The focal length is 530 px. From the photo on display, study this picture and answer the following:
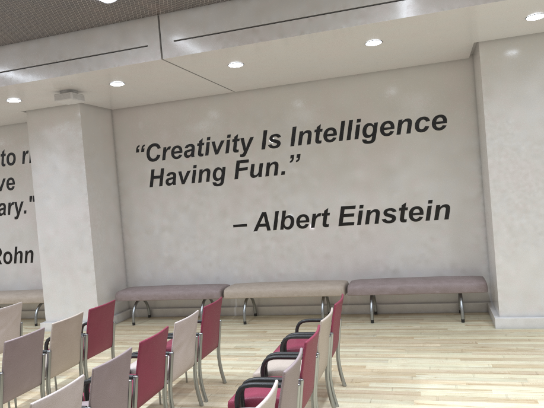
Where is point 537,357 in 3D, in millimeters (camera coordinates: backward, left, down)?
(-5328, -2687, 1560)

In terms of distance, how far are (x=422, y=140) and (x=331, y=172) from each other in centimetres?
137

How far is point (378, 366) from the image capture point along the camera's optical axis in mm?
5458

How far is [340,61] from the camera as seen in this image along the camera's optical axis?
6.79 m

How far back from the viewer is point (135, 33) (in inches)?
237

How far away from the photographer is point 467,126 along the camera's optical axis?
7.28 meters

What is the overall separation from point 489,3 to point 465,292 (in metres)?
3.61

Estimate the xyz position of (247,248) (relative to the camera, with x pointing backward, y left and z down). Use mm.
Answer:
(-8290, 383, 696)

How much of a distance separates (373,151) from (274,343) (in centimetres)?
308

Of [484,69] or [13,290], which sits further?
[13,290]

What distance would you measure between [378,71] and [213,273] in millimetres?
4018

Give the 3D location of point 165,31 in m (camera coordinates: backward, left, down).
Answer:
(-5.92, 1.20, -1.94)

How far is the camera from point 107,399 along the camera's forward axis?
3.46m

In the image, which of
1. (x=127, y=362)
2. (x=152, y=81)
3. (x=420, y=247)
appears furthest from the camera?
(x=420, y=247)

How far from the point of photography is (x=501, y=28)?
583 centimetres

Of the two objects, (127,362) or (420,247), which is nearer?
(127,362)

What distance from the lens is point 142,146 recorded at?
8748 mm

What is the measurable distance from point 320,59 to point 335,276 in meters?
3.22

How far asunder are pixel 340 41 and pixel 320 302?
3934 millimetres

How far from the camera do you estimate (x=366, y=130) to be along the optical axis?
7.68m

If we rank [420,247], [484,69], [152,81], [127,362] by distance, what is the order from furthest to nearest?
1. [420,247]
2. [152,81]
3. [484,69]
4. [127,362]

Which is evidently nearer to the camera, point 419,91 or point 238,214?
point 419,91

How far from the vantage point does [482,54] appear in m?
6.40
